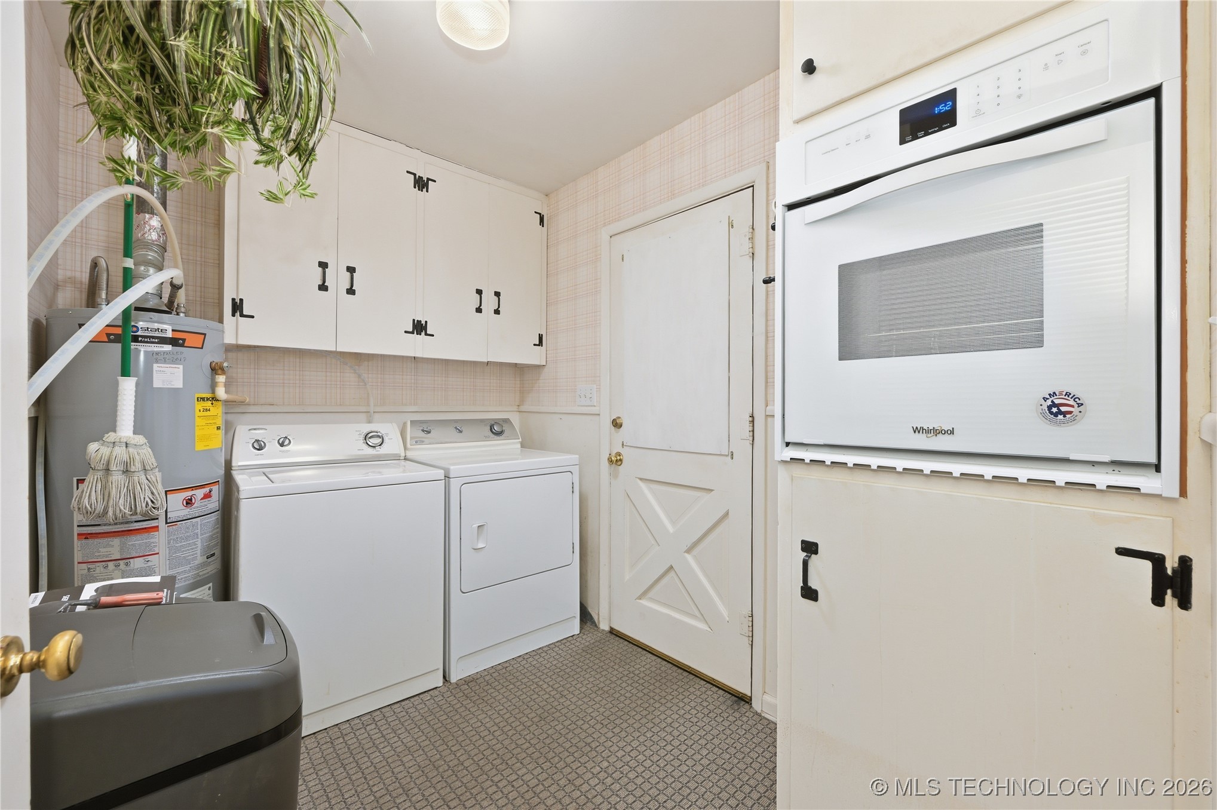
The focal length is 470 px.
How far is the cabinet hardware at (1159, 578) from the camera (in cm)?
69.0
